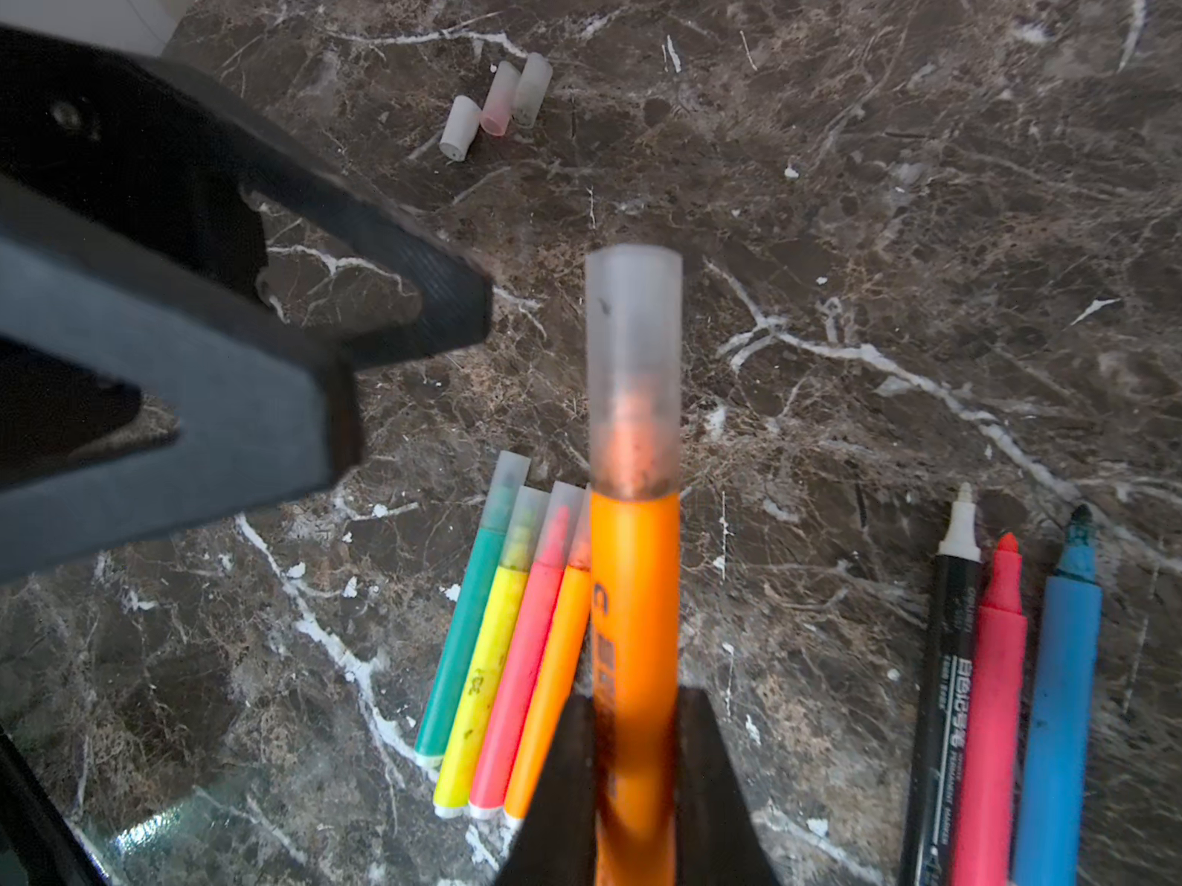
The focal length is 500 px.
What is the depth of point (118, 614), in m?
0.30
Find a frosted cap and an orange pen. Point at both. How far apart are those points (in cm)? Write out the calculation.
Frosted cap: pixel (633, 363), depth ~ 7.5 cm
Orange pen: pixel (635, 596), depth ~ 7.9 cm
Difference across the image ~ 3.4 cm
Depth difference = 7.9 - 7.5 = 0.4 cm
Total distance = sqrt(difference across the image**2 + depth difference**2) = sqrt(3.4**2 + 0.4**2) = 3.4 cm
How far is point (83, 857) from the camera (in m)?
0.27
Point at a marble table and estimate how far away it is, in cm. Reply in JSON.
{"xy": [1007, 225], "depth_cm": 21.2}
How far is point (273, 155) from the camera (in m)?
0.10
